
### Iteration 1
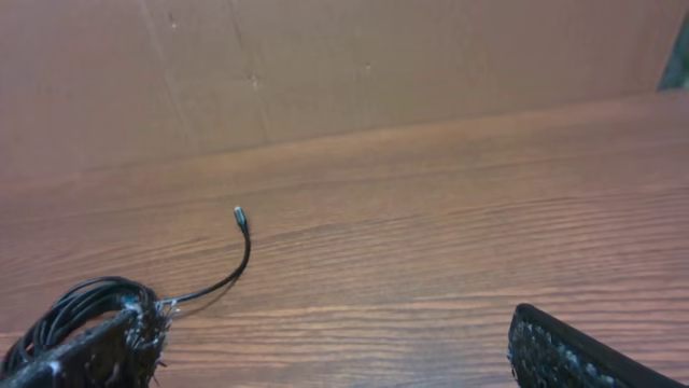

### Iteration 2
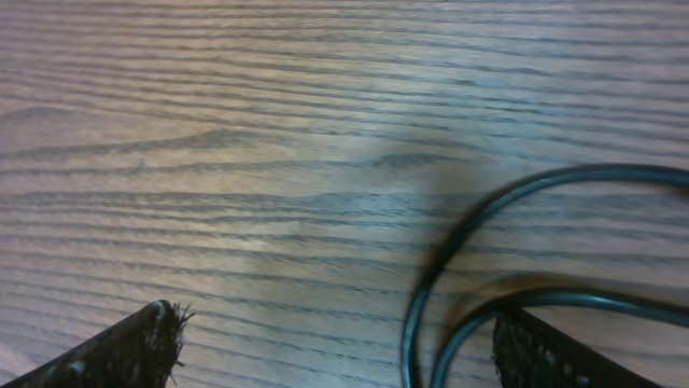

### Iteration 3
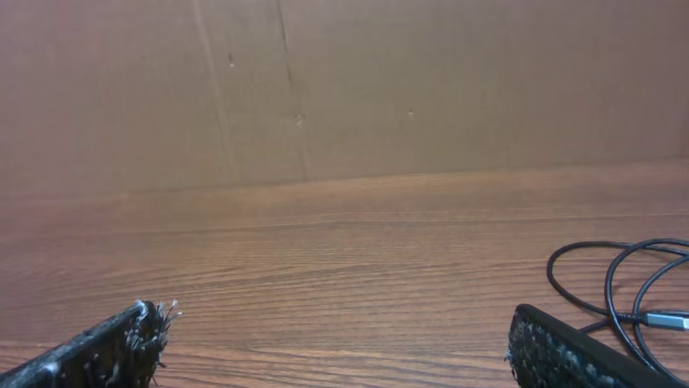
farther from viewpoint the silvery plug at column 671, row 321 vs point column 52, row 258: point column 52, row 258
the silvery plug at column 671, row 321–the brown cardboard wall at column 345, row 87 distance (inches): 19.1
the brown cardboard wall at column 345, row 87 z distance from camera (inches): 22.9
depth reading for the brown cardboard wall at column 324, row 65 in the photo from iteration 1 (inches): 22.4
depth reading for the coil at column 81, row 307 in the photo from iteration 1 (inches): 13.5
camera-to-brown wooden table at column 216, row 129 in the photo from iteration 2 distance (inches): 5.5
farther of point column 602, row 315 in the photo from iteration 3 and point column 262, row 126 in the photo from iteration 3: point column 262, row 126 in the photo from iteration 3
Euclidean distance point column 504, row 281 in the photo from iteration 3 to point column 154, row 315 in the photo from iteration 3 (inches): 13.7
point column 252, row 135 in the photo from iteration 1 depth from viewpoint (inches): 25.1
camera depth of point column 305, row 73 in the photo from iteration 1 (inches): 22.7
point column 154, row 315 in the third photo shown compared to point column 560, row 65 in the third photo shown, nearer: point column 154, row 315 in the third photo shown
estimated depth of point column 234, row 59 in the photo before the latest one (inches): 5.4
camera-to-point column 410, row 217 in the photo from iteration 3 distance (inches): 19.5
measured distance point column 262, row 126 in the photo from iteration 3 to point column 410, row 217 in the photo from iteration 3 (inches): 12.4
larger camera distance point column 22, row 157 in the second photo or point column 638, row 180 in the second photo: point column 22, row 157 in the second photo
